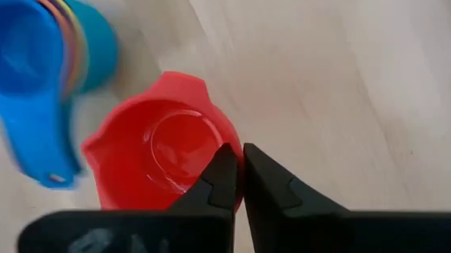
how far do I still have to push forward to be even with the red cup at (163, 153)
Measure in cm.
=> 1.4 cm
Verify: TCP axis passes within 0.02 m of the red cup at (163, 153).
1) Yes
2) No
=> 2
